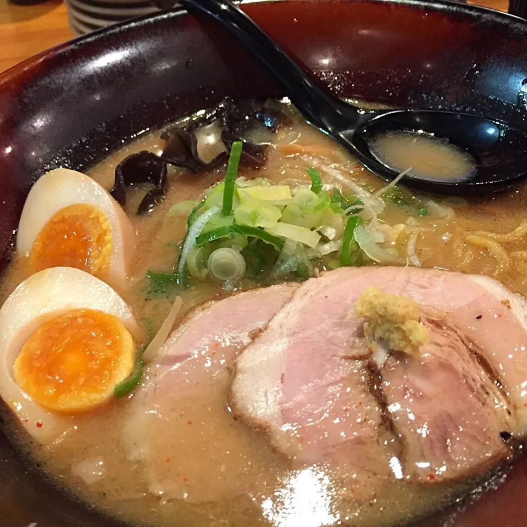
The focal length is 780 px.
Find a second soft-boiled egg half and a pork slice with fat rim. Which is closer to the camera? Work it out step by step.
Second soft-boiled egg half: at (75, 227), depth ≈ 27.4 cm
Pork slice with fat rim: at (317, 386), depth ≈ 23.5 cm
Compare the depths: 23.5 < 27.4
Answer: pork slice with fat rim
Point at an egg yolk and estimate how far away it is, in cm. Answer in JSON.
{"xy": [75, 361], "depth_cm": 23.6}
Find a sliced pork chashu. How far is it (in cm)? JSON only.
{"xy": [199, 403], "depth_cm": 23.8}
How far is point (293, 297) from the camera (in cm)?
25.3
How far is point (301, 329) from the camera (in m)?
0.245
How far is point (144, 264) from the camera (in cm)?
28.3
